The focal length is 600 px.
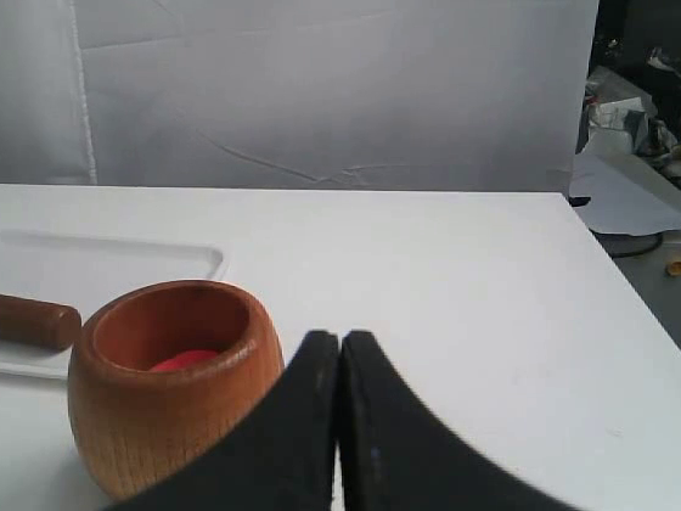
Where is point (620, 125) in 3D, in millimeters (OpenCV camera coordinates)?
(1143, -530, 2471)

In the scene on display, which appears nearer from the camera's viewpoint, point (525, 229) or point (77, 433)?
point (77, 433)

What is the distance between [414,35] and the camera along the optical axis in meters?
0.702

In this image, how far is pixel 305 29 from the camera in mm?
709

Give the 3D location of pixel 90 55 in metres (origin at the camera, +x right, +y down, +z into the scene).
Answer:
(-0.308, -0.247, 0.734)

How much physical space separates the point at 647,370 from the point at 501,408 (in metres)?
0.119

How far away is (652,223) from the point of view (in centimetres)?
91.7

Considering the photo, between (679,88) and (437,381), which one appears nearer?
(437,381)

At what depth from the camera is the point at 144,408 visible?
24.7 cm

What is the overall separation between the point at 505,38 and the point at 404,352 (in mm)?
431

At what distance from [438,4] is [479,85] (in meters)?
0.107

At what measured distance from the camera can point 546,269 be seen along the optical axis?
0.559 meters

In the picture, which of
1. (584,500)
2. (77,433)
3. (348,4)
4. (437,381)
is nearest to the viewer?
(77,433)

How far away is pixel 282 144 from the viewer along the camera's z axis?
2.555 feet

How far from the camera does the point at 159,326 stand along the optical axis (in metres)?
0.318

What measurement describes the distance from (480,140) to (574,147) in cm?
11.3

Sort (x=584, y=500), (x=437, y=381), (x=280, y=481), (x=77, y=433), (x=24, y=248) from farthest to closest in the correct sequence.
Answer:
(x=24, y=248) → (x=437, y=381) → (x=584, y=500) → (x=77, y=433) → (x=280, y=481)

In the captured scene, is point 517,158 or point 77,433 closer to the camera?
point 77,433

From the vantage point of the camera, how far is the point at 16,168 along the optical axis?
79.6 centimetres

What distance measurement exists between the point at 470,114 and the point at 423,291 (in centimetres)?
31.0

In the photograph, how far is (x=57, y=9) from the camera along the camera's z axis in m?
0.704

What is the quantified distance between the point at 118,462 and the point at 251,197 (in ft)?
1.516

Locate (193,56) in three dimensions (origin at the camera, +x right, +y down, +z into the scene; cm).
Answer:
(-18.1, -24.5, 73.2)
